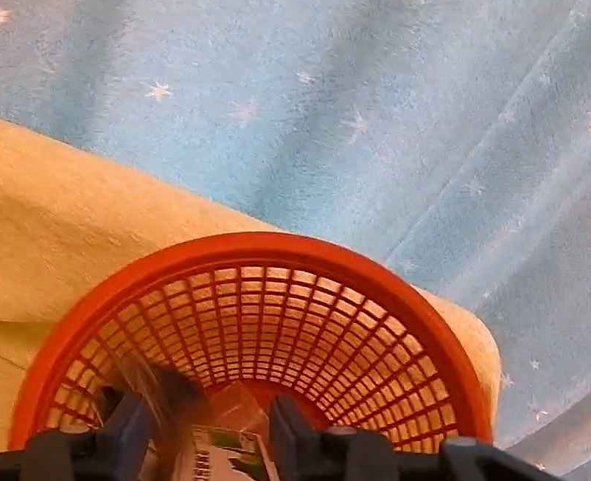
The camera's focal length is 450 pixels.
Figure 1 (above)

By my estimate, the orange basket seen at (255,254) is 17cm from the camera.
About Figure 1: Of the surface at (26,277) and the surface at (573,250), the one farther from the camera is the surface at (573,250).
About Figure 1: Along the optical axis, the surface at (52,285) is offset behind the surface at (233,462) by 4cm.
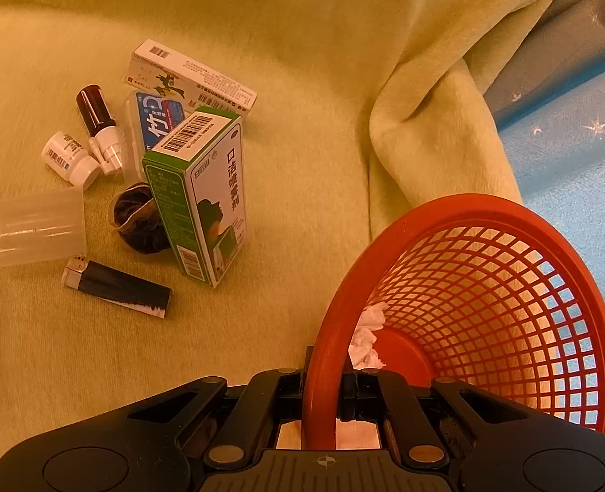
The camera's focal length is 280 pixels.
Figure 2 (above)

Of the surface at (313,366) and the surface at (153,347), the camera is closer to the surface at (313,366).
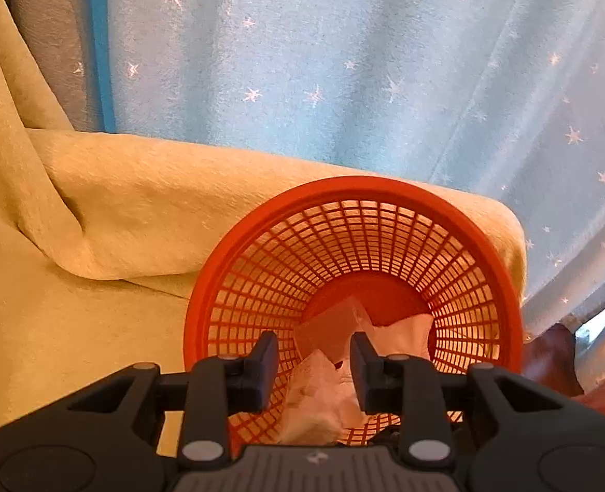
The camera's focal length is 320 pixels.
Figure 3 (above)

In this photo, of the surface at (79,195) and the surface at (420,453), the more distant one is the surface at (79,195).
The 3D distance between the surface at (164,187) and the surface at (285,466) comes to 22cm.
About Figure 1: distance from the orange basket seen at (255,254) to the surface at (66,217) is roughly 11cm
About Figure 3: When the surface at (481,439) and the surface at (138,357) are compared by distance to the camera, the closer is the surface at (481,439).
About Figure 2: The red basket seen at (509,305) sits 15cm from the camera.
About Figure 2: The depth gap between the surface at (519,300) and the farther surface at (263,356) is 7cm.
